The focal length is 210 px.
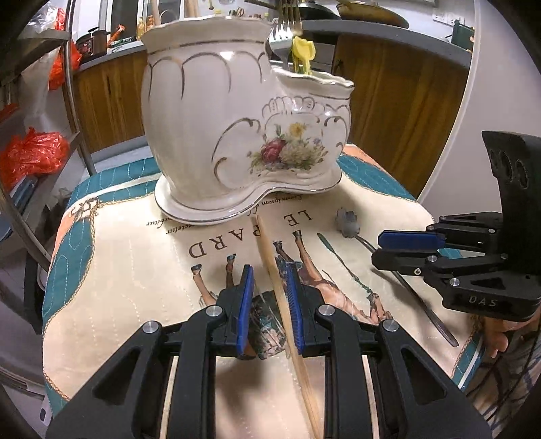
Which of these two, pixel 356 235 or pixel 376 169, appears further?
pixel 376 169

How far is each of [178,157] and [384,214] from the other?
0.665ft

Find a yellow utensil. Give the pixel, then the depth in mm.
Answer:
(303, 54), 146 mm

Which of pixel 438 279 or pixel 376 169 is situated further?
pixel 376 169

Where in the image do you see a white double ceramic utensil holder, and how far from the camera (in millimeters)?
[237, 135], 110 millimeters

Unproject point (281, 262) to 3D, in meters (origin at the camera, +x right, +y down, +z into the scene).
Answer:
(0.010, 0.030, 0.150)

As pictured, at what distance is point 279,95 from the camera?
0.118 m

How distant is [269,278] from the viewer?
0.140m

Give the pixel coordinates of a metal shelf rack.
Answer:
(72, 84)

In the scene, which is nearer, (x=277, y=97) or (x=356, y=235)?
(x=277, y=97)

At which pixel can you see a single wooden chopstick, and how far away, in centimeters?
[281,297], 13.0 centimeters

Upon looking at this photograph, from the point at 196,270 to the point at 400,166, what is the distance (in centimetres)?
51.3

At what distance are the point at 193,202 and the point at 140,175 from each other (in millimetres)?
102

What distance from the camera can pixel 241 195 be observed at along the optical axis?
158mm

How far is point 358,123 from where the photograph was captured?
506 millimetres

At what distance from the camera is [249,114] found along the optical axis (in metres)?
0.105

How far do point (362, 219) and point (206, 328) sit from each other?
0.175 metres

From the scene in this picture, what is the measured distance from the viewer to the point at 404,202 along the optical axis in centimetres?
22.0

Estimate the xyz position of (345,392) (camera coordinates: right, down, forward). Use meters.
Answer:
(0.021, 0.047, 0.040)

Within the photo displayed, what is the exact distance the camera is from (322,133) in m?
0.140

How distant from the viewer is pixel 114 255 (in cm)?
13.4
